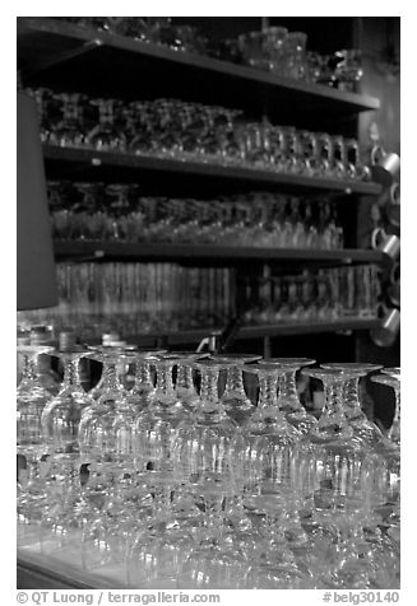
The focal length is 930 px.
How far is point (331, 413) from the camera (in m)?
1.202
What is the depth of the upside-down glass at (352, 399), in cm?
121.8
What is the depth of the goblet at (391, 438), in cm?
120.8
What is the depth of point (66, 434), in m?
1.426
